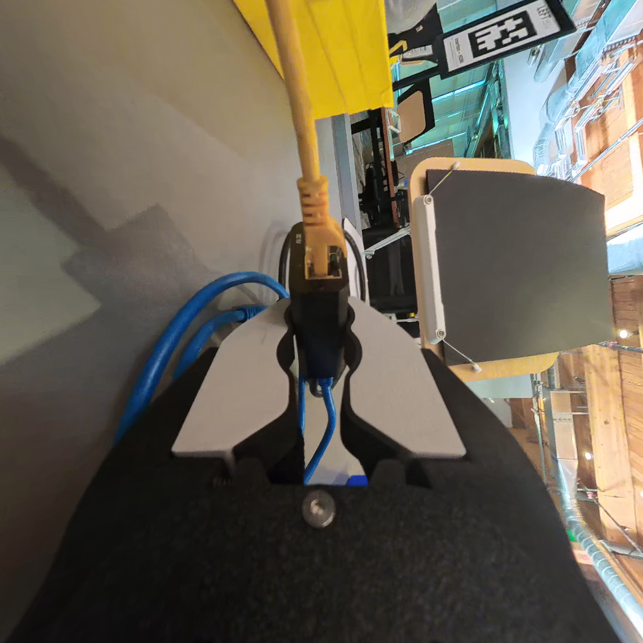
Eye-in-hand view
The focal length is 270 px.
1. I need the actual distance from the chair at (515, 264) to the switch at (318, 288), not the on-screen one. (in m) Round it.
Roughly 0.46 m.
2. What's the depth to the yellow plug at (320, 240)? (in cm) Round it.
Looks like 9 cm.
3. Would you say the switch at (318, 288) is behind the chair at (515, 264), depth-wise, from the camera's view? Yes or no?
No
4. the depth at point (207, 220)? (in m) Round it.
I'd estimate 0.15 m.
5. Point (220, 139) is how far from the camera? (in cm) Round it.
That's 17 cm.
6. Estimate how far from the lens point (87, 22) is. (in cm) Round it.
It's 10 cm away.
